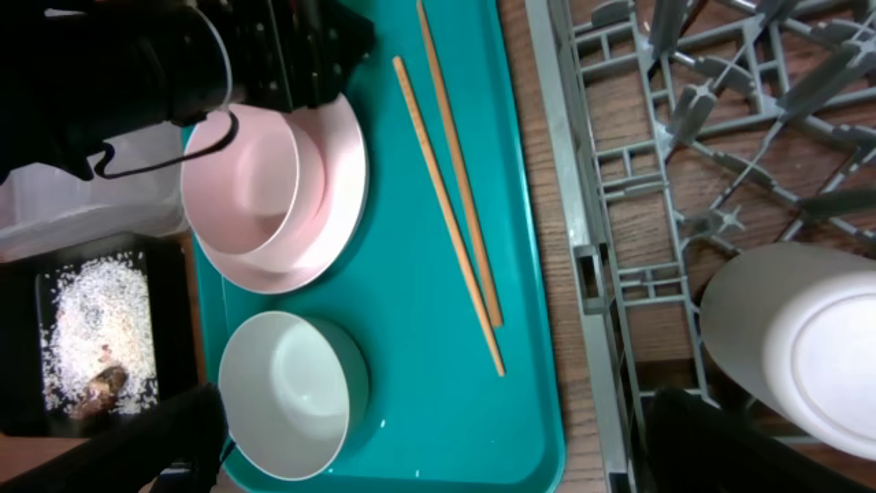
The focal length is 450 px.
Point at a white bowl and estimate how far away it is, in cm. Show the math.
Location: (293, 374)
Edges: (244, 455), (331, 324)
Size in the image = sqrt((331 - 244)^2 + (455 - 324)^2) = 157 px
Actual size ≈ 12.0 cm
Depth = focal length * actual size / size in the image = 450 * 12.0 / 157 = 34.4 cm
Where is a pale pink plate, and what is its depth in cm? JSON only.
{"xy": [330, 123], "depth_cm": 33.4}
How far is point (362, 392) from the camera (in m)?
0.31
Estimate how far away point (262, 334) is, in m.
0.35
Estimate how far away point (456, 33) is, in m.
0.32
